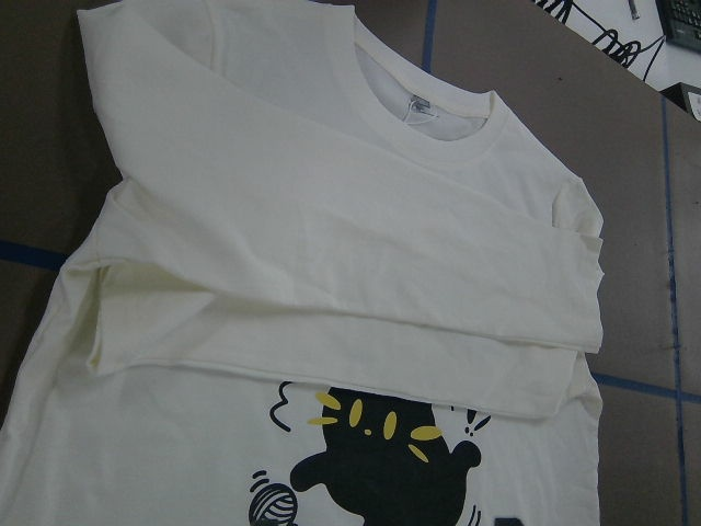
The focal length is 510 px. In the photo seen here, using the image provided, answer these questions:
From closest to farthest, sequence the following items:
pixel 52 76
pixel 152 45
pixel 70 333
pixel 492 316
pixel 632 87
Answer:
pixel 70 333 → pixel 52 76 → pixel 152 45 → pixel 492 316 → pixel 632 87

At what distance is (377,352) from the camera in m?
0.38

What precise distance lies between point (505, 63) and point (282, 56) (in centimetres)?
26.1

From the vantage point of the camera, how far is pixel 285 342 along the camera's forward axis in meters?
0.34

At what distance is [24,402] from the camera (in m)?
0.26

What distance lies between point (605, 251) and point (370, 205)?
0.31 m

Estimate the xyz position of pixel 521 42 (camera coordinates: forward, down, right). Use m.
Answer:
(0.549, -0.242, 0.184)

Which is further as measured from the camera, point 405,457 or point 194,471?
point 405,457

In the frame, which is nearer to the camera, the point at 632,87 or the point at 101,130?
the point at 101,130

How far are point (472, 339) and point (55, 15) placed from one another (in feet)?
1.22

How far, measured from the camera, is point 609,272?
0.56 metres

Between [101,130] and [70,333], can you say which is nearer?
[70,333]

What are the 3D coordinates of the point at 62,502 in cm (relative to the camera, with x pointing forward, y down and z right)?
(26.1, 12.2, -14.8)

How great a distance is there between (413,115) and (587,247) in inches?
9.21

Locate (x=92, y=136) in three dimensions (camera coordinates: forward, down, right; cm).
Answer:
(30.2, -7.7, -15.3)

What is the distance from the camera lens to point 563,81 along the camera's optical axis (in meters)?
0.58

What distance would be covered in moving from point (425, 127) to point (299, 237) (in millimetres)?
168

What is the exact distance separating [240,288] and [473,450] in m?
0.23

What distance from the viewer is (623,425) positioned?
521mm

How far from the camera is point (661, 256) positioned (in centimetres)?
62.2

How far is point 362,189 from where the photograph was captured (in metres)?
0.40

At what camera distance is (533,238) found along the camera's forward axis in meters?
0.49

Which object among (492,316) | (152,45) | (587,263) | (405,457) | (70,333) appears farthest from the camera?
(587,263)
